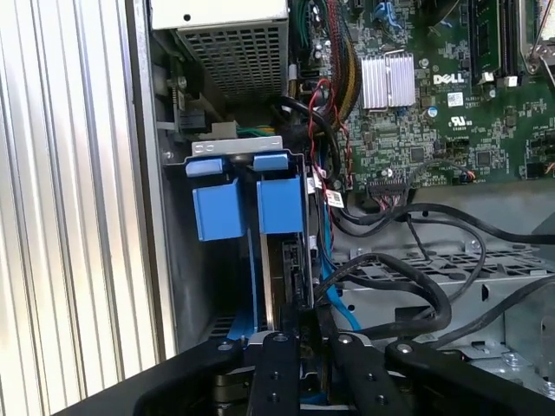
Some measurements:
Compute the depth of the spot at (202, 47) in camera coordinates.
It's 17.6 centimeters away.

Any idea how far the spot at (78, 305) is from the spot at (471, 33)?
About 43.3 centimeters.

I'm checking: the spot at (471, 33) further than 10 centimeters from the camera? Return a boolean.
True

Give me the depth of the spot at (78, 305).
32.7 centimeters.

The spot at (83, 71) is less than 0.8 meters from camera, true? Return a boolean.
True

